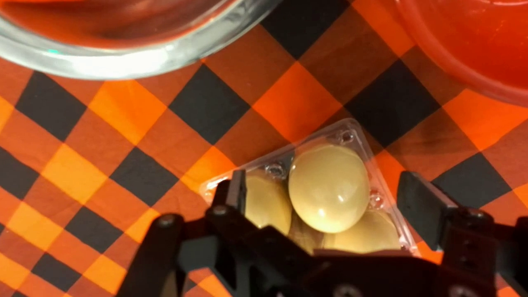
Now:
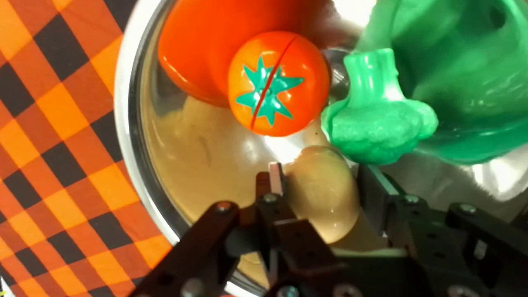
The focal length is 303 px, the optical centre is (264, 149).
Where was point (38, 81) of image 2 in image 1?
out of view
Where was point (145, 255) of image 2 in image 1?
[62, 186]
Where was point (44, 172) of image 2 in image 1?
out of view
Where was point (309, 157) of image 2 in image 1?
moved
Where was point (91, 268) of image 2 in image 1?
[19, 238]
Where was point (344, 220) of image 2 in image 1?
moved
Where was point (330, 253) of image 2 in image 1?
on the gripper
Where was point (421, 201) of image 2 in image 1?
on the gripper
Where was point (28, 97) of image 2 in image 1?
out of view
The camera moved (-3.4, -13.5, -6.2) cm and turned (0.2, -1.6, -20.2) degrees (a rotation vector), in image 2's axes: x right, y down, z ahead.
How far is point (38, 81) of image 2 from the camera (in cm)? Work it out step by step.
Match in image 1: out of view, so can't triangulate
Depth by eye: about 26.4 cm
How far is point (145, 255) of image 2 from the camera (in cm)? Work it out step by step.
Match in image 1: (62, 186)
Lens distortion: small
With the camera's turn undone = (62, 186) rotated by (-0.2, 1.6, 20.2) degrees = (73, 117)
Disparity in y = 117 - 255 = -138 px
Pixels from centre = 117 - 149 = -32 px
Depth = (focal length * move down - pixels from centre * move ahead) / disparity = (303 * (-13.5) - (-32) * (-6.2)) / (-138) = (-4090.5 - 198.4) / (-138) = -4288.9 / (-138) = 31.1 cm
